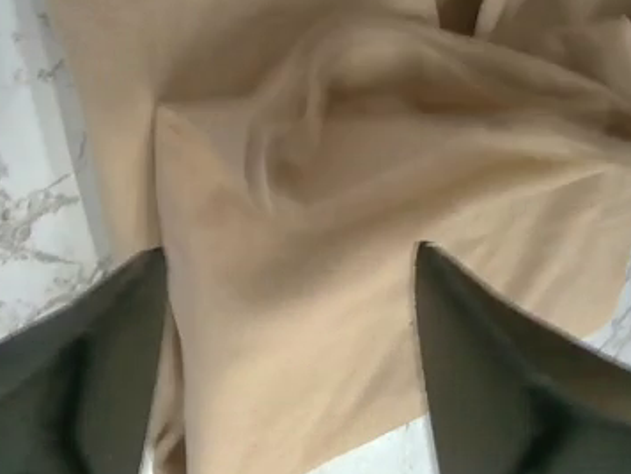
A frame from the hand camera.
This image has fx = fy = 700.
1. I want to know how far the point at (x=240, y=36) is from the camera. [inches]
7.4 inches.
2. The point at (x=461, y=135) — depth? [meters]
0.207 meters.
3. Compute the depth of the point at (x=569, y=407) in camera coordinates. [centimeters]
6.8 centimeters.
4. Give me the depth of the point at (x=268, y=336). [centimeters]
21.2 centimeters.
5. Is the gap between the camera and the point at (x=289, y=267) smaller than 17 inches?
Yes.
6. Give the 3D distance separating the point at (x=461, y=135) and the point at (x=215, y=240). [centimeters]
7.9 centimeters.
